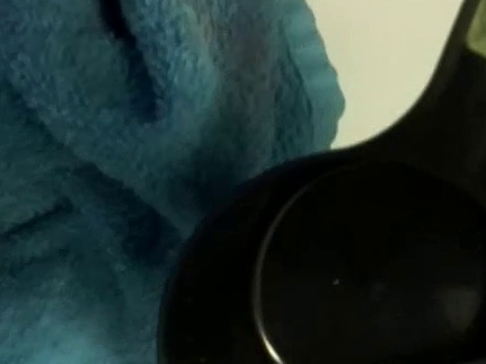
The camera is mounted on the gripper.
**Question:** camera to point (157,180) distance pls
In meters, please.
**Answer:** 0.179 m

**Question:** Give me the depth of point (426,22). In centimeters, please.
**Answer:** 31.6 cm

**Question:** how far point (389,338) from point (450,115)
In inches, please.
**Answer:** 2.1 in

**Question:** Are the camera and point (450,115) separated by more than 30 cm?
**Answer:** No

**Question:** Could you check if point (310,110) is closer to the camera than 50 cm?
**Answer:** Yes

